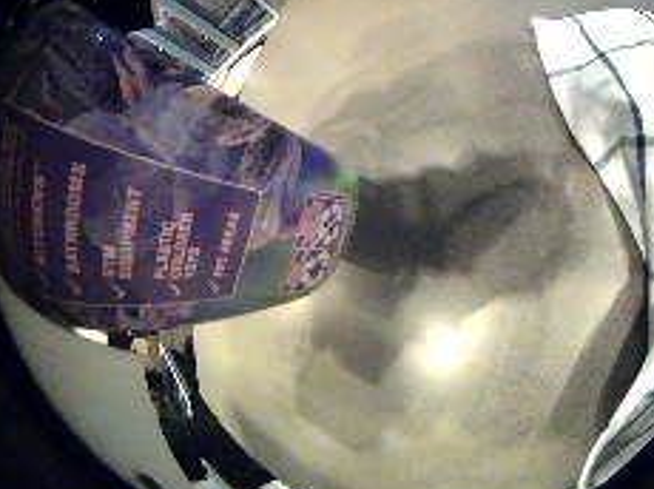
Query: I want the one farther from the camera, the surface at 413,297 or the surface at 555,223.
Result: the surface at 413,297
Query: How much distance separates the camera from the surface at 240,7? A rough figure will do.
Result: 139 centimeters
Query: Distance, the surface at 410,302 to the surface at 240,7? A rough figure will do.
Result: 314 centimeters
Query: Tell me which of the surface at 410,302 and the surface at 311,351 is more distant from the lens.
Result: the surface at 311,351
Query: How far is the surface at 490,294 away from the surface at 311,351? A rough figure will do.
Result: 13 centimeters
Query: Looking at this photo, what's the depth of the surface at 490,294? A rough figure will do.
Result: 9 centimeters
